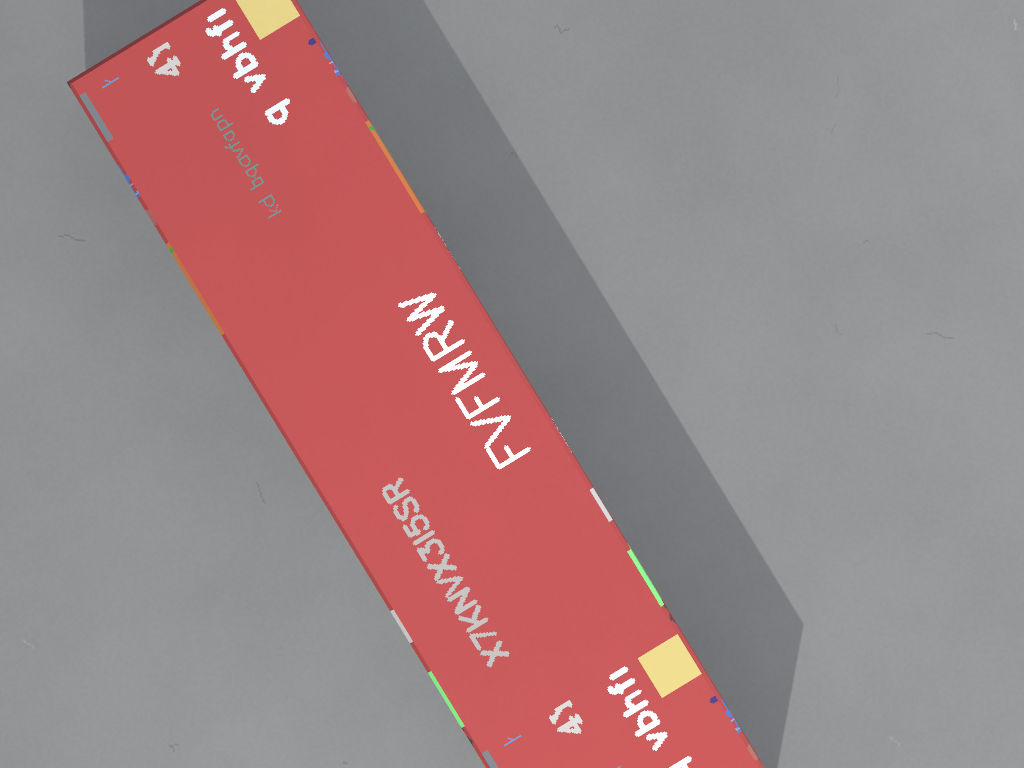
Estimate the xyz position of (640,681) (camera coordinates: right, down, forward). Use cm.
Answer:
(2.5, 5.9, 77.7)

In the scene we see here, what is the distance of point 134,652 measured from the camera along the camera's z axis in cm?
81.3

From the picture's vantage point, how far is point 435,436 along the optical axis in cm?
77.6

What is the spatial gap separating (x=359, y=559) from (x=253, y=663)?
1.92 inches

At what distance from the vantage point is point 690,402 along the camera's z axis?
2.666 ft

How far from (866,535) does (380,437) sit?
0.108 m

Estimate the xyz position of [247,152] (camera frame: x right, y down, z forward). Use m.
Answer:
(-0.052, -0.046, 0.775)

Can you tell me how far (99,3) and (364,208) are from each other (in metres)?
0.079

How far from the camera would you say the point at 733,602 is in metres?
0.813

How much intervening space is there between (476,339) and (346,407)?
29 mm

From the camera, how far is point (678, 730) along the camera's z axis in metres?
0.777

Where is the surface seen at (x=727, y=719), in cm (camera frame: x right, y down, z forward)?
(4.2, 6.6, 77.7)

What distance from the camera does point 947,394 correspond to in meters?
0.812

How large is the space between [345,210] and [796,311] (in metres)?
0.100

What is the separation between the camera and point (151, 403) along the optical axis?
81.3cm

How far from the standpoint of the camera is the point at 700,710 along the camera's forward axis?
77.7 centimetres

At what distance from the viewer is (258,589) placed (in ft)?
2.668

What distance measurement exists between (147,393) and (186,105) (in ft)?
0.226
